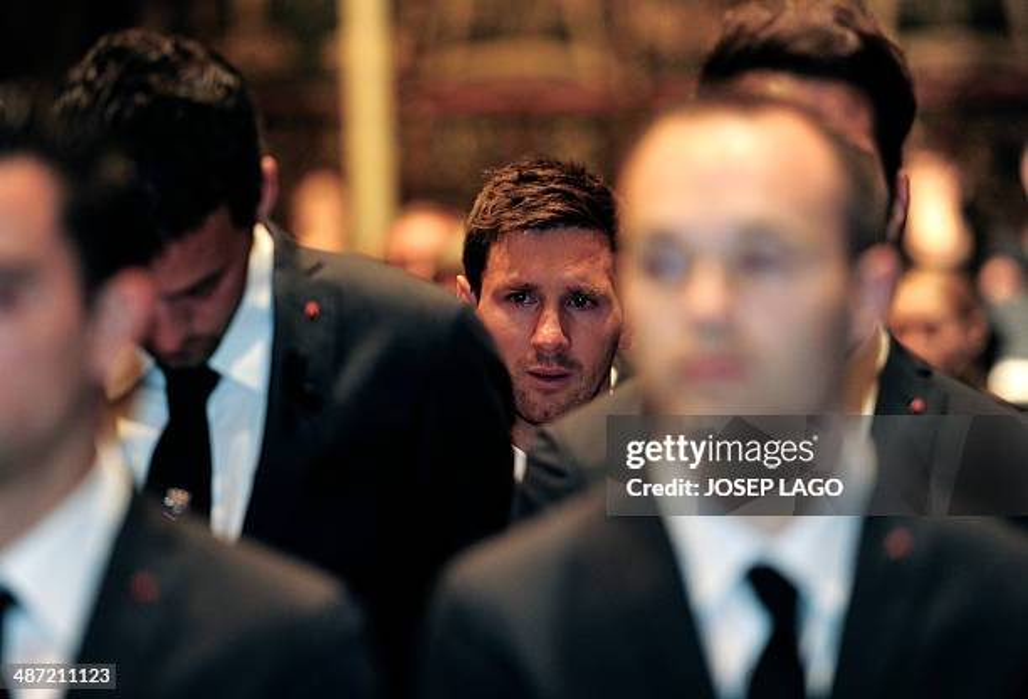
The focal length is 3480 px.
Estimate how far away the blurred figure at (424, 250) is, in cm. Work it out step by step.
Opposite edges: (389, 230), (460, 255)
Physical span: about 26.5 cm
Apparent span = sqrt((460 - 389)^2 + (255 - 230)^2) = 75 px
Distance from the camera = focal length * physical span / apparent span = 3480 * 26.5 / 75 = 1229.6 cm
